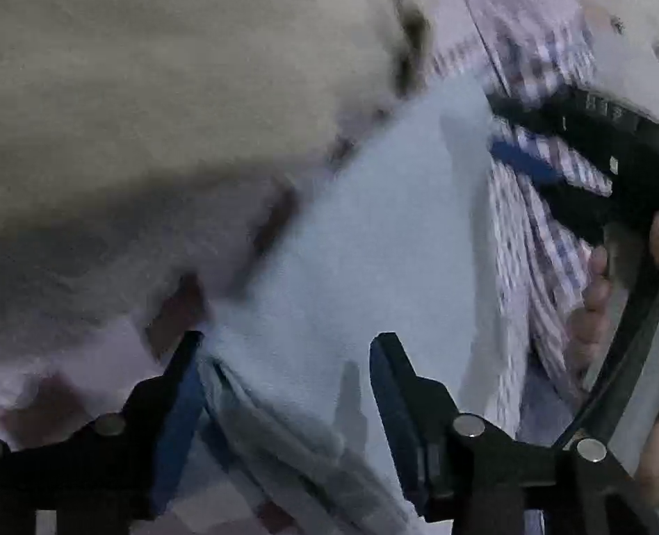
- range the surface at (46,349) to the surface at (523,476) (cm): 11.1
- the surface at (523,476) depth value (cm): 6.9
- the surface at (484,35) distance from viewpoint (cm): 70.9
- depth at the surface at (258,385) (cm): 13.8
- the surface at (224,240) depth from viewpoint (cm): 13.6
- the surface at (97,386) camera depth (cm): 10.2
